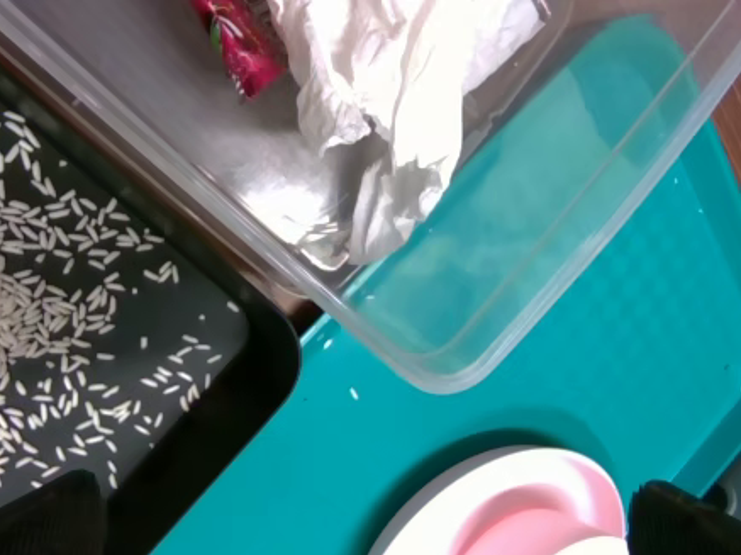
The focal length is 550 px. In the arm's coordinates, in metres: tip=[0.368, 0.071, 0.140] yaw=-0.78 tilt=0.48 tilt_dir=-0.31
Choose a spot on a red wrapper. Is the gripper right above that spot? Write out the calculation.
Red wrapper: at (241, 41)
Going straight down, the gripper lands at: (213, 306)
Offset right in the image ~ 0.006 m
Offset up in the image ~ 0.093 m
Image right, in the arm's axes = (cos(yaw), sin(yaw)) = (cos(-0.78), sin(-0.78)) = (0.711, -0.703)
Image up, in the arm's axes = (-sin(yaw), cos(yaw)) = (0.703, 0.711)
Move = offset right * image right + offset up * image up = 0.006 * (0.711, -0.703) + 0.093 * (0.703, 0.711) = (0.070, 0.062) m
Target = tip + move = (0.368, 0.071) + (0.070, 0.062) = (0.438, 0.133) m
Distance to move = sqrt(0.070**2 + 0.062**2) = 0.094 m
Lined up (within 0.02 m)? 0.094 >= 0.02, so no
